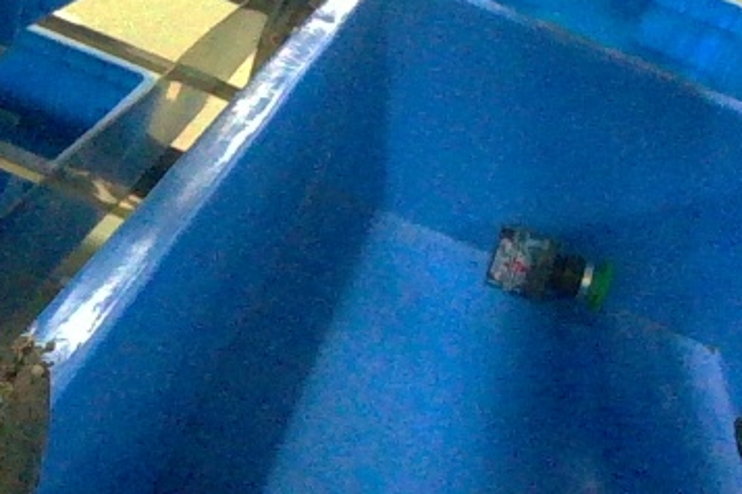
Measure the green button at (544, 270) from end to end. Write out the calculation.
Physical size ~ 8.0 cm
Opposite edges: (493, 253), (606, 291)
Apparent size = sqrt((606 - 493)**2 + (291 - 253)**2) = 119 px
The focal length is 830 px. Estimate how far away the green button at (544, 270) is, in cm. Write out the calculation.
Depth = focal length * physical size / apparent size = 830 * 8.0 / 119 = 55.8 cm
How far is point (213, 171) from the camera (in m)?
0.287
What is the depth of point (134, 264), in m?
0.237
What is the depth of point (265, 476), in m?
0.395
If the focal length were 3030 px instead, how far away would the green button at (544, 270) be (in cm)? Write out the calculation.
Depth = focal length * physical size / apparent size = 3030 * 8.0 / 119 = 203.7 cm
